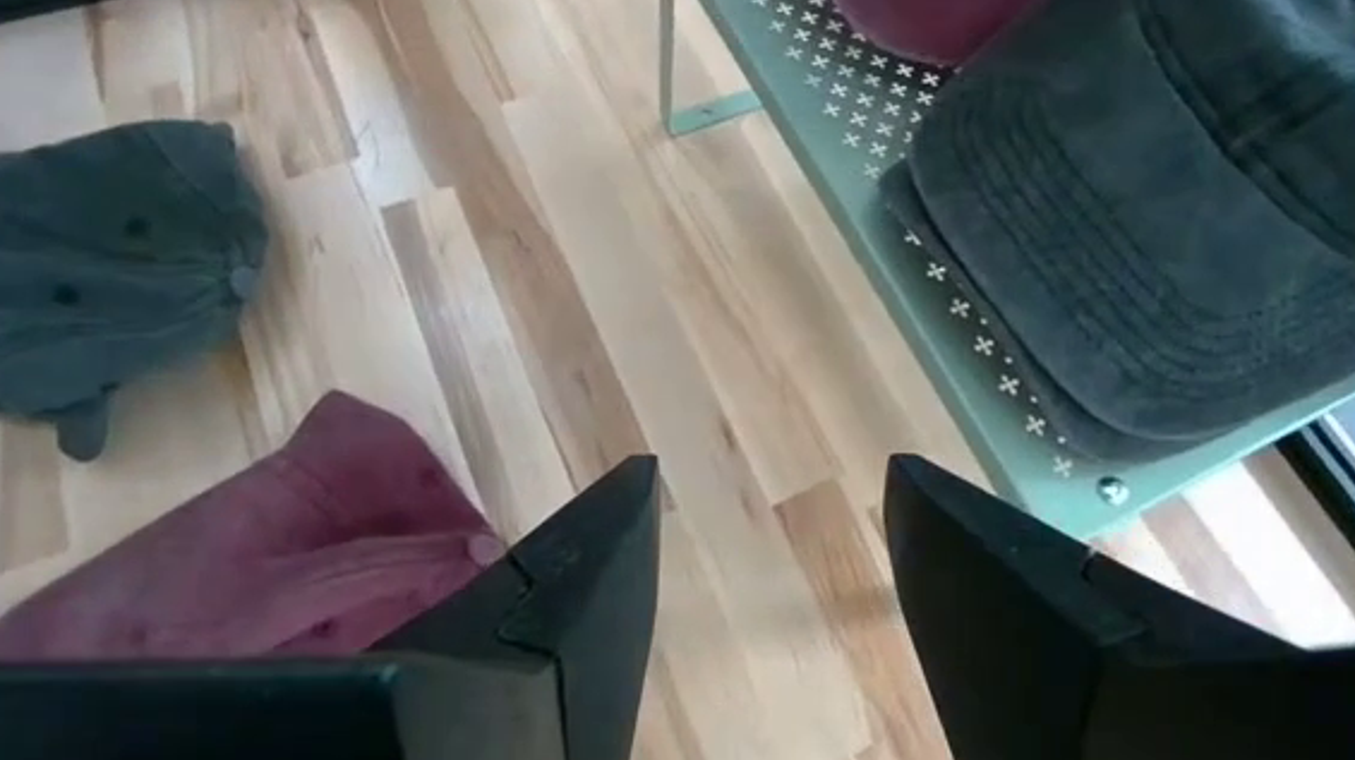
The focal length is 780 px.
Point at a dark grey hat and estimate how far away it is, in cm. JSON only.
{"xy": [101, 238], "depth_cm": 39.4}
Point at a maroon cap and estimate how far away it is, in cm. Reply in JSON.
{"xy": [324, 545], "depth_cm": 34.7}
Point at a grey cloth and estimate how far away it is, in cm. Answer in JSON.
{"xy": [1188, 154], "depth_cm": 21.5}
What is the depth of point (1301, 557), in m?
0.406
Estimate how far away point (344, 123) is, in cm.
47.2
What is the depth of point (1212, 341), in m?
0.219
